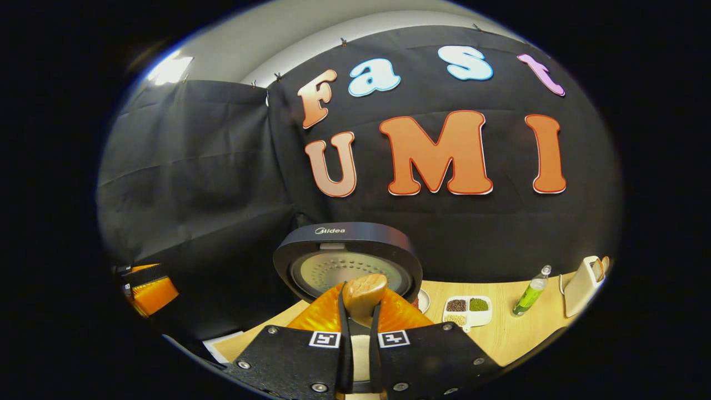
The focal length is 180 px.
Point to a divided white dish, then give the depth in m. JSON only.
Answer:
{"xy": [467, 311], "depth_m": 0.343}

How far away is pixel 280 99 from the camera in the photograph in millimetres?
821

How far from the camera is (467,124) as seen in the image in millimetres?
424

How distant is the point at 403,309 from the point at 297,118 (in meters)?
0.97

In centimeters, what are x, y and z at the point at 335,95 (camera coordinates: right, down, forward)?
(-10.4, -53.3, 63.8)

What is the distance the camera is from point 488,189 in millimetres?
449

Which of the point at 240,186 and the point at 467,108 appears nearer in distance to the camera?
the point at 467,108

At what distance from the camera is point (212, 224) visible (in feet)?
1.92

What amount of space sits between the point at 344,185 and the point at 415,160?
1.062ft

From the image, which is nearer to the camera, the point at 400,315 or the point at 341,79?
the point at 400,315

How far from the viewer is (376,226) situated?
0.19 m

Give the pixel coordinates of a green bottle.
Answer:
(530,297)

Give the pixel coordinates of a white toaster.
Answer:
(580, 286)

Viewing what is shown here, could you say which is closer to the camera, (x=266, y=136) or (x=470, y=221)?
(x=470, y=221)

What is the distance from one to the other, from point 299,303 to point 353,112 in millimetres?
858

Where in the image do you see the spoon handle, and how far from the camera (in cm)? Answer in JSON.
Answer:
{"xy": [364, 294], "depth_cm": 10.0}

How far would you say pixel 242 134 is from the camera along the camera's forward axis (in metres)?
0.75

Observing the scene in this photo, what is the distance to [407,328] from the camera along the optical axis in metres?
0.07

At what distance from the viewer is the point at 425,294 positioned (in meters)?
0.47

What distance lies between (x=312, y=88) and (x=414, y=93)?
51.8cm

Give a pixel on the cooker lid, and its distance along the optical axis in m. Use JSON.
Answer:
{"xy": [348, 261], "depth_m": 0.226}

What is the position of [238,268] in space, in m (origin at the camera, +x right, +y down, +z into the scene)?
(-0.578, 0.352, 0.656)
